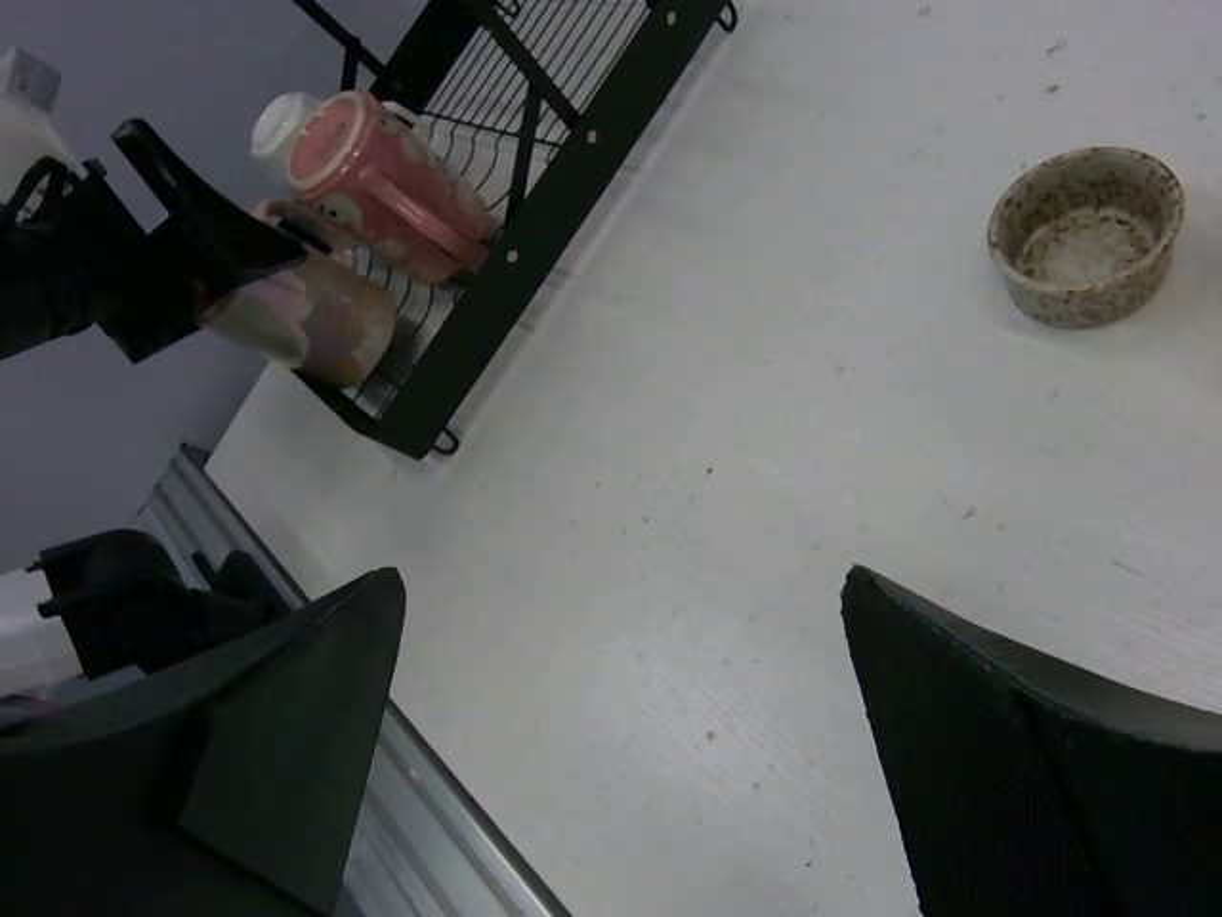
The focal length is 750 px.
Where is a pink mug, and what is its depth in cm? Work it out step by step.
Position in the image: (373, 161)
Edge pixels: (363, 236), (427, 144)
Apparent size = √((427 - 363)² + (236 - 144)²) = 112 px
Physical size ≈ 7.7 cm
Depth = focal length × physical size / apparent size = 750 × 7.7 / 112 = 51.6 cm
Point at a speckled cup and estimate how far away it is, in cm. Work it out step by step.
Position in the image: (1087, 234)
Edge pixels: (1054, 157), (1131, 311)
Apparent size = √((1131 - 1054)² + (311 - 157)²) = 172 px
Physical size ≈ 7.6 cm
Depth = focal length × physical size / apparent size = 750 × 7.6 / 172 = 33.1 cm
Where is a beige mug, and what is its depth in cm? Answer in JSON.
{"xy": [316, 316], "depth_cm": 51.2}
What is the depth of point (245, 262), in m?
0.43
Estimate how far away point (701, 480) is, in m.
0.42
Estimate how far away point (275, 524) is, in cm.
62.5
